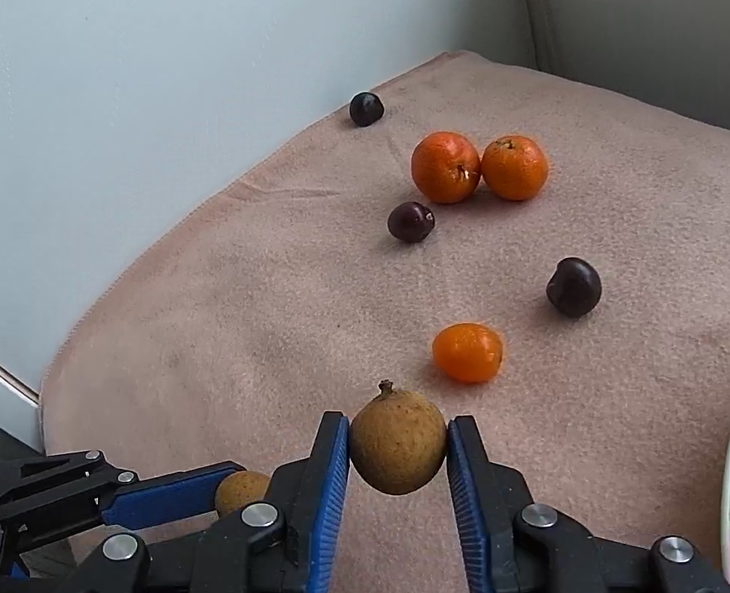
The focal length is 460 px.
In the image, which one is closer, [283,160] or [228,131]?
[228,131]

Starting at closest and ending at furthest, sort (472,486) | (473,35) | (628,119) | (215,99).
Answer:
(472,486), (628,119), (215,99), (473,35)

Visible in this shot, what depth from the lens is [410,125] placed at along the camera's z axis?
32.9cm

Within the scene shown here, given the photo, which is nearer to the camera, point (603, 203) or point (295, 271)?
point (603, 203)

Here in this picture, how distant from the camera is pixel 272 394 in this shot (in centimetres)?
21.0

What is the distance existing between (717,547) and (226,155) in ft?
1.210

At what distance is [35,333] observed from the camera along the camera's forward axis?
282mm

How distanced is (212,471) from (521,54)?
51.9 centimetres

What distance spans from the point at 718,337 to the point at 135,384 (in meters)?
0.302

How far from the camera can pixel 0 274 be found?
24.7 centimetres

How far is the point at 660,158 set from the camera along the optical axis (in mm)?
225

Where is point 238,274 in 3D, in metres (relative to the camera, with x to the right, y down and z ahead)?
(-0.077, -0.014, 0.276)

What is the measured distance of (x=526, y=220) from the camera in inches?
9.10

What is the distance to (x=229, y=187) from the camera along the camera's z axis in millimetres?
334

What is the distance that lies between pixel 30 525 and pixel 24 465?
3.8cm

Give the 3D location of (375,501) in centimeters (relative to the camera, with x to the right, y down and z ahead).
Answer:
(0.3, 7.7, 16.2)

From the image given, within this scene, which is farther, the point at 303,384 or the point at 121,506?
the point at 303,384

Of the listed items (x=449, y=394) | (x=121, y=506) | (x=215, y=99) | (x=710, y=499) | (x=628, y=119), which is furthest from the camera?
(x=215, y=99)

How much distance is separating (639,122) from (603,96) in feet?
0.144

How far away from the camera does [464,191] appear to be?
246mm

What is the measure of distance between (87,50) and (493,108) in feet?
0.933

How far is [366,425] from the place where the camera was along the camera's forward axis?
0.110 metres

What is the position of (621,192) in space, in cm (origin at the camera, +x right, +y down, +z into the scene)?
(13.9, -5.8, 22.0)
